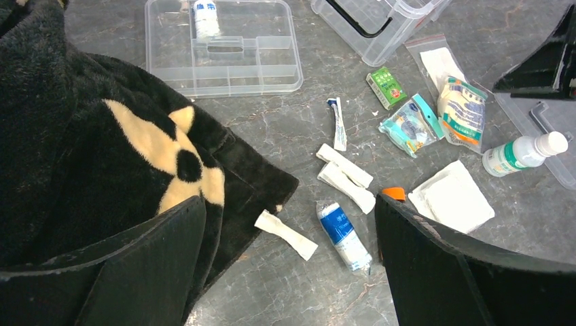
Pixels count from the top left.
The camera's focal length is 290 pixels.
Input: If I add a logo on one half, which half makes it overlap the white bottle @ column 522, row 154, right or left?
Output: Right
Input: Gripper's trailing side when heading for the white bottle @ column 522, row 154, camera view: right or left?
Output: Left
